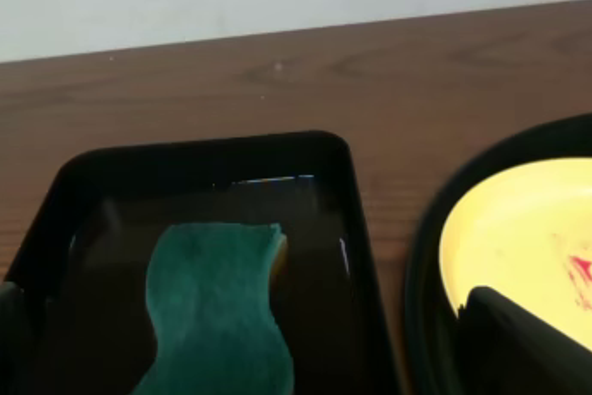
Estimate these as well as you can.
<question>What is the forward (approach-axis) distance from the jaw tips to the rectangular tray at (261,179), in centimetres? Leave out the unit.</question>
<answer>25.6</answer>
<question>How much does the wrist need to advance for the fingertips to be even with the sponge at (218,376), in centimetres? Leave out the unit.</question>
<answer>9.1</answer>
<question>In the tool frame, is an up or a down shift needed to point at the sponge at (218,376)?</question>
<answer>down</answer>
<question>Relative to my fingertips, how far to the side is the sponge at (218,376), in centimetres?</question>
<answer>left 1.0</answer>
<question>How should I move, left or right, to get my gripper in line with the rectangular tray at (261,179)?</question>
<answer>right</answer>
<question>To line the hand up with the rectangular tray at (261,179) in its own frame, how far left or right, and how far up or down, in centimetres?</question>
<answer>right 1.2 and down 13.5</answer>
